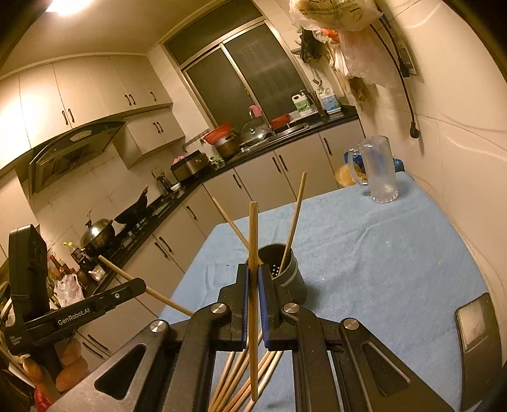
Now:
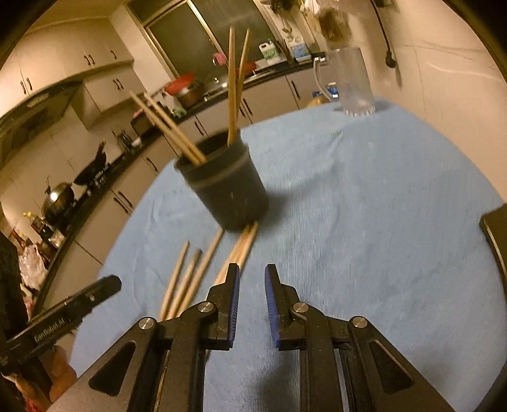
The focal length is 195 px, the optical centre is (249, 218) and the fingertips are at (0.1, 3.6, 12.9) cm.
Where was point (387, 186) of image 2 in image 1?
[392, 284]
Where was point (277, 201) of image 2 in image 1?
[313, 292]
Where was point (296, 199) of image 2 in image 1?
[326, 292]
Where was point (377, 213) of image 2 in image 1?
[380, 309]
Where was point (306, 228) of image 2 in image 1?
[331, 315]
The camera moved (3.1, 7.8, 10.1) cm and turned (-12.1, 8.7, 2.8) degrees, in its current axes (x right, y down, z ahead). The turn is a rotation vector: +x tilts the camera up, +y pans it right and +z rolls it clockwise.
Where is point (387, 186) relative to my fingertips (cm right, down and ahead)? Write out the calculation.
Match in image 1: (392, 284)
Lens distortion: too large to triangulate
Depth by eye ≈ 18.1 cm
Right of the camera ≈ 15.8 cm
Down from the camera ≈ -3.7 cm
From the fingertips = (right, down, depth) - fingertips = (15.8, -3.7, 18.1) - (0.1, 3.6, 12.9) = (15.7, -7.3, 5.2) cm
Between the fingers? no
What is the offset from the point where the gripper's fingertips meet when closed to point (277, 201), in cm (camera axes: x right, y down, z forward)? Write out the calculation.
Match in image 1: (313, 292)
Lens distortion: too large to triangulate
Depth by eye ≈ 24.3 cm
Right of the camera = (x - centre x) * depth / focal length = (277 - 249) * 24.3 / 195 = 3.5 cm
Down from the camera = (y - centre y) * depth / focal length = (201 - 218) * 24.3 / 195 = -2.1 cm
From the fingertips = (right, down, depth) - fingertips = (3.5, -2.1, 24.3) - (0.1, 3.6, 12.9) = (3.4, -5.7, 11.4) cm
Between the fingers? no
